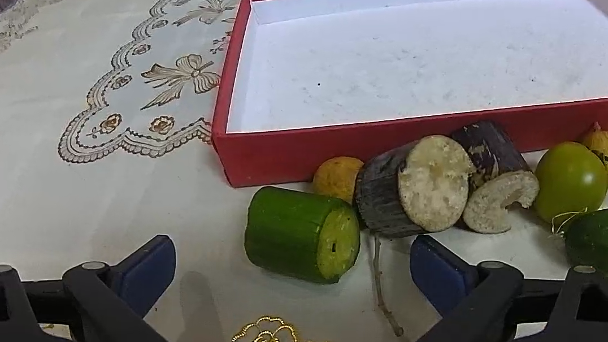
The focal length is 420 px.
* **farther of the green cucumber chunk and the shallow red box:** The shallow red box.
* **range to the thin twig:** 15 centimeters.
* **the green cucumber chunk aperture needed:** 4 centimeters.
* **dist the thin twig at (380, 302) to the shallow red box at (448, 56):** 18 centimeters.
